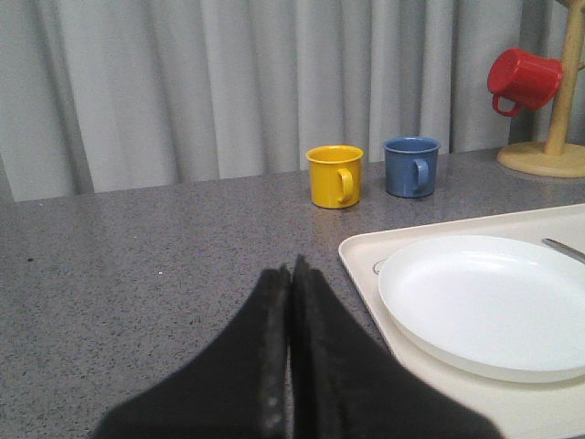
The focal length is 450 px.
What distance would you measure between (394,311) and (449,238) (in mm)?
123

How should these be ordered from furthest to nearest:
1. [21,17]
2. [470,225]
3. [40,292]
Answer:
[21,17], [470,225], [40,292]

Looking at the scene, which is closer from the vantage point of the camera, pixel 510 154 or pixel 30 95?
pixel 30 95

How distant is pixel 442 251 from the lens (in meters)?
0.458

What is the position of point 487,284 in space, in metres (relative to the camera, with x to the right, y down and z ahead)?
(0.179, 0.079, 0.415)

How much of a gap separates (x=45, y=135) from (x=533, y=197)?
71.2 cm

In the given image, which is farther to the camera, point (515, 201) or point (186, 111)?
point (186, 111)

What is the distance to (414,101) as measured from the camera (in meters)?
0.786

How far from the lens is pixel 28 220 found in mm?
640

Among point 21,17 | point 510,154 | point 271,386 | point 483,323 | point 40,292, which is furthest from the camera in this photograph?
point 510,154

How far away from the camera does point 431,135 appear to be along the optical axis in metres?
0.789

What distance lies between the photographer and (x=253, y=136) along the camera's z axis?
2.440 ft

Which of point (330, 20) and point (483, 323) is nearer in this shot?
point (483, 323)

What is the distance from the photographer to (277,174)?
771 millimetres

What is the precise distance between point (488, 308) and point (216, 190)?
0.450 metres

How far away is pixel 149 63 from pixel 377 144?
0.393 meters

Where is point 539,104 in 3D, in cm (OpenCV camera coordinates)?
(35.6, -13.7, 65.4)

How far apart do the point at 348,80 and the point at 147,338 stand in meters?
0.542

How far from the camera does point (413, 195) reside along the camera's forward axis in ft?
2.048

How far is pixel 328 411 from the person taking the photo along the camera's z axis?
0.216 feet

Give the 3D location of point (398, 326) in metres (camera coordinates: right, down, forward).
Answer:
(0.082, 0.099, 0.352)

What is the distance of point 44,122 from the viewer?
2.243ft

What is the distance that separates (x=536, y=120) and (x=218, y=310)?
681mm
